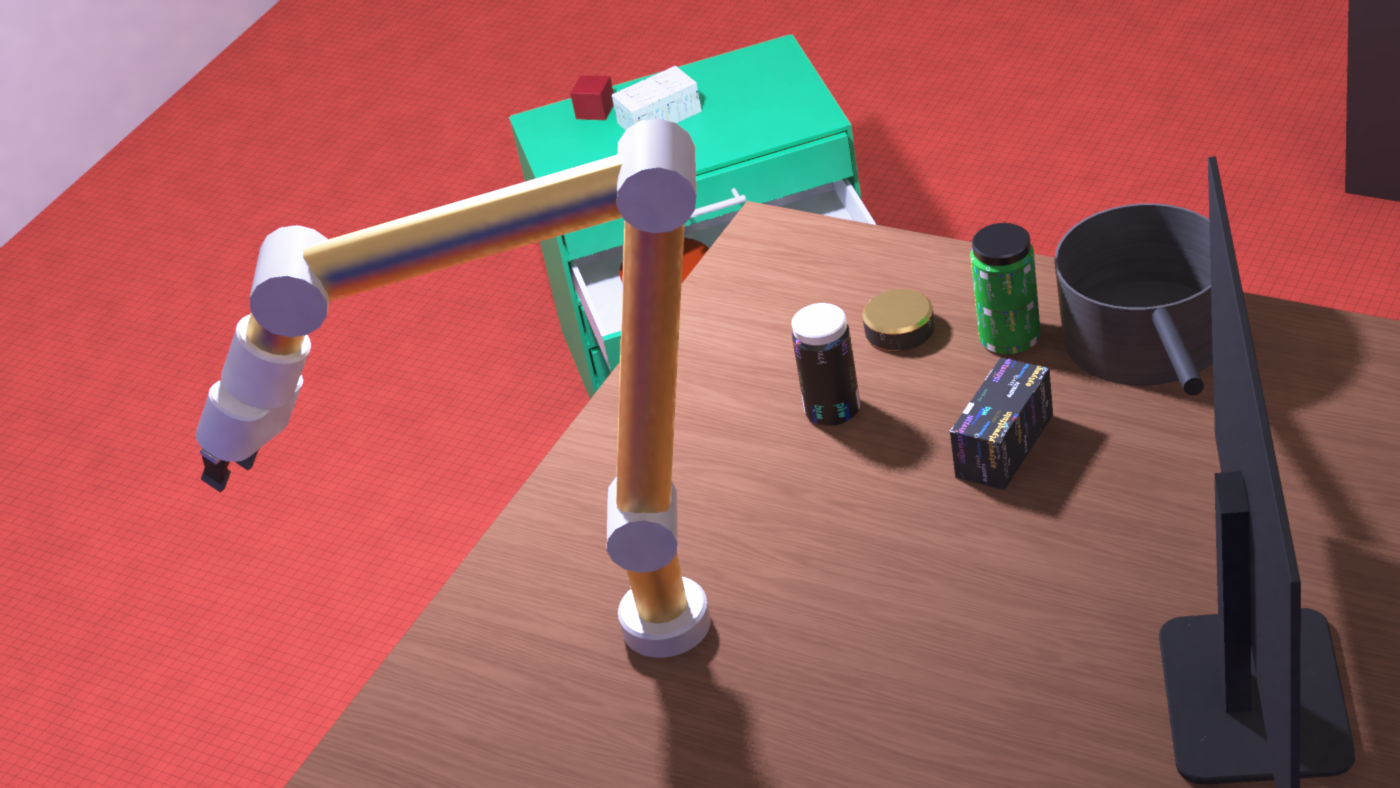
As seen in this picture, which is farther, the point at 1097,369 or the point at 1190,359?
the point at 1097,369

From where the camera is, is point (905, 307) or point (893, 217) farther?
point (893, 217)

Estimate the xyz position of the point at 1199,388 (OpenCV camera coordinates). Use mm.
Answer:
(530, -6, 2573)

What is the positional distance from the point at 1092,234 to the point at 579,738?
2.897 feet

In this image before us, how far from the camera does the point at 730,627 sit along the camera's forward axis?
2.596m

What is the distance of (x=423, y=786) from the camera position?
249.0 centimetres

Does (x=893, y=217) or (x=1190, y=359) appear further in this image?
(x=893, y=217)

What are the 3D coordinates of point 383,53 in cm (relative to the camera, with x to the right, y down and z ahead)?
(-69.4, -74.7, 531.6)

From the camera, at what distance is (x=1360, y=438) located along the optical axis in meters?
2.668

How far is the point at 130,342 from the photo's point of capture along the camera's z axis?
463.7cm

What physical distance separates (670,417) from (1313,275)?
7.083 ft

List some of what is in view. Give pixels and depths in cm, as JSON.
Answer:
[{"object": "box", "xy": [1001, 423], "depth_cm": 267.1}]

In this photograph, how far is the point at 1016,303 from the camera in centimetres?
281.5

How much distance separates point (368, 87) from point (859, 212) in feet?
5.220

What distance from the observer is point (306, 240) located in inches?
90.72

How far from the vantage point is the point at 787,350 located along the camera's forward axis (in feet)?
9.646

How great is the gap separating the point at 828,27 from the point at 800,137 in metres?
1.200

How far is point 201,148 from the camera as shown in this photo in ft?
16.839
